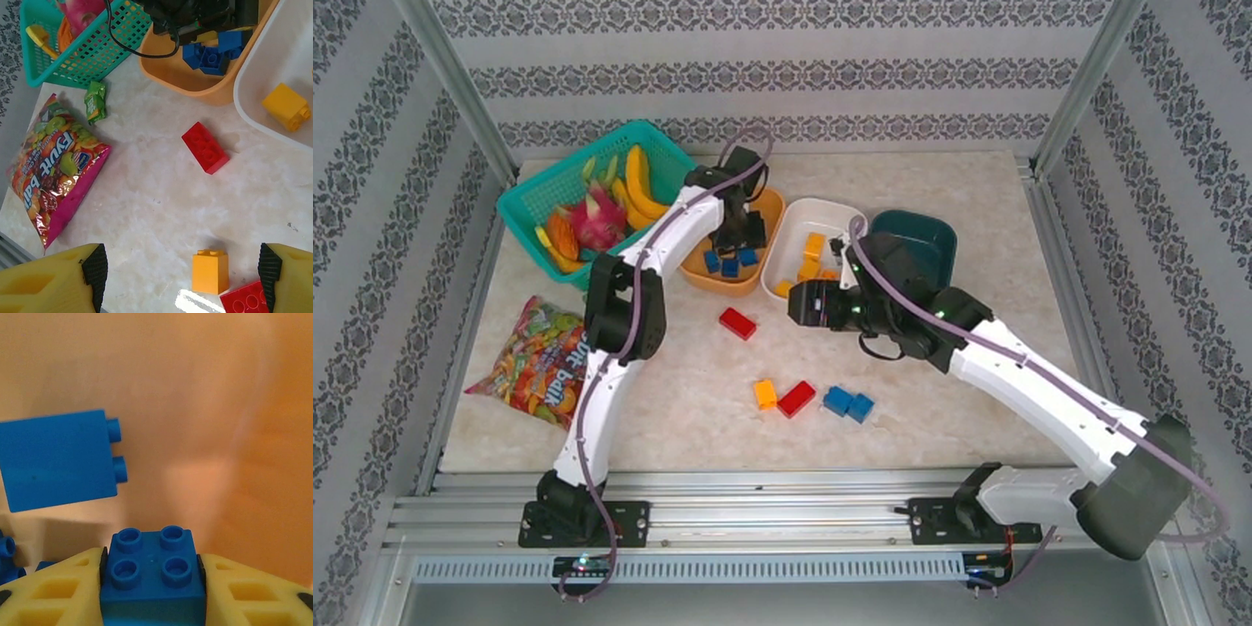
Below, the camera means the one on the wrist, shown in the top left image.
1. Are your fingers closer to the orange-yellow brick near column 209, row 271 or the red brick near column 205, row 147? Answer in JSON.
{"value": "orange-yellow brick"}
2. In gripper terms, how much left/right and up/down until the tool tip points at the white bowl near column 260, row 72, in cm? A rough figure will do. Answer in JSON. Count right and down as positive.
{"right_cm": 9, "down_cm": -3}
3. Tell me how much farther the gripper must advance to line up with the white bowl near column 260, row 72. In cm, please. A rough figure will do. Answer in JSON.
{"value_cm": 24}
